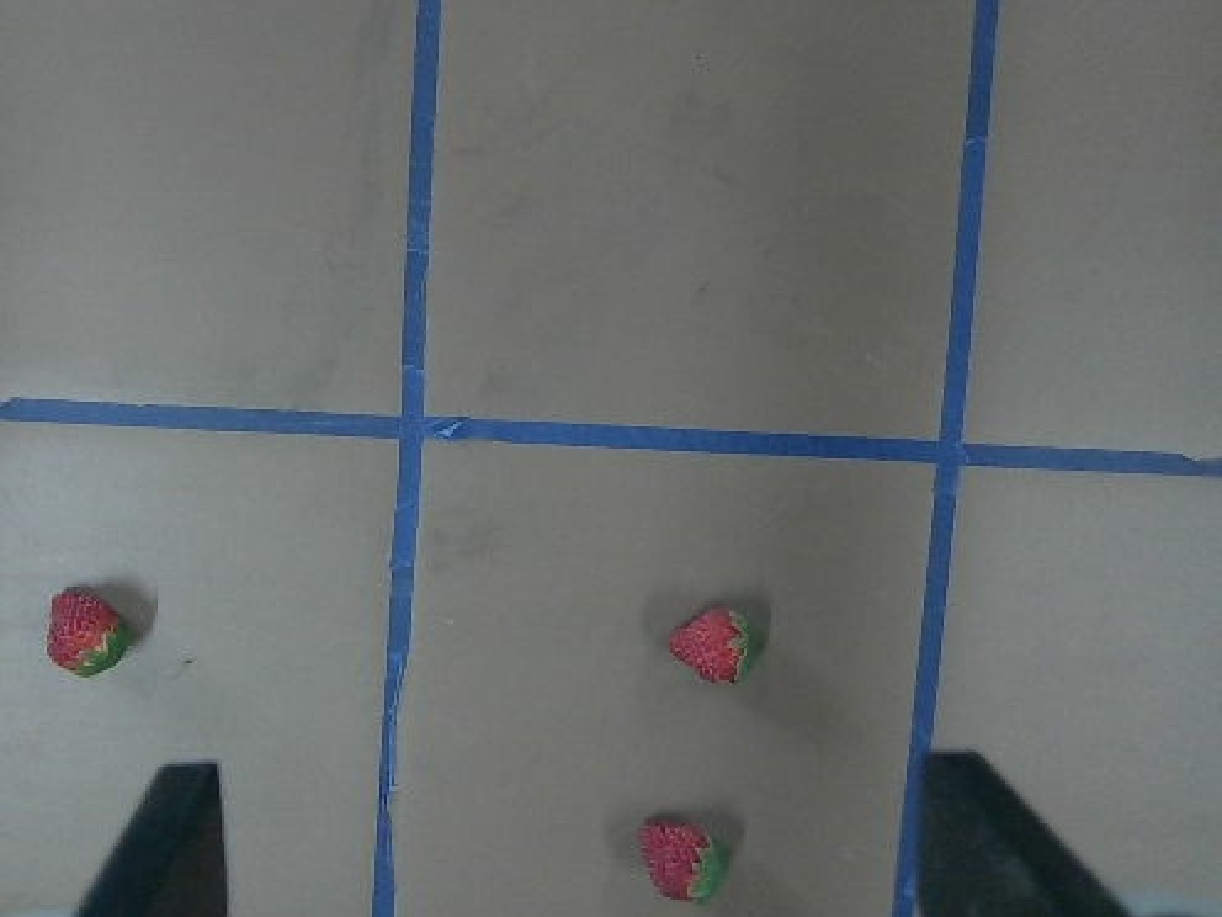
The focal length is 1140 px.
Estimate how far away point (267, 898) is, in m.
0.516
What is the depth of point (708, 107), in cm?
48.8
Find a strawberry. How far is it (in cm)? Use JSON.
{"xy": [87, 639], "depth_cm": 47.6}
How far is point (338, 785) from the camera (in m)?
0.512
